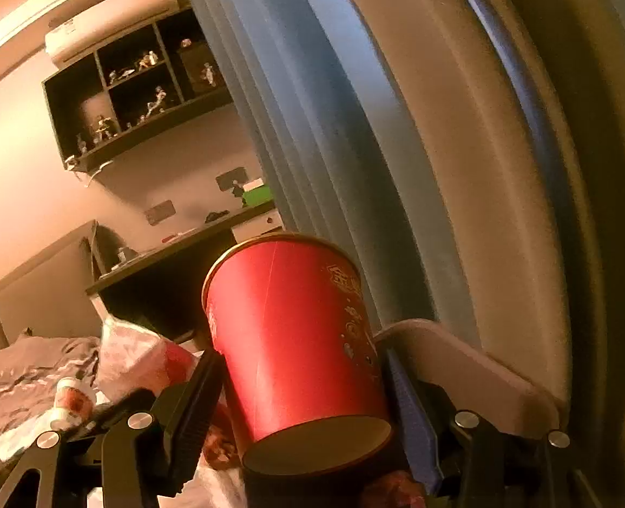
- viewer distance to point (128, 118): 145.6 cm
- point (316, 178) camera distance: 69.5 cm
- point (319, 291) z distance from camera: 11.3 cm
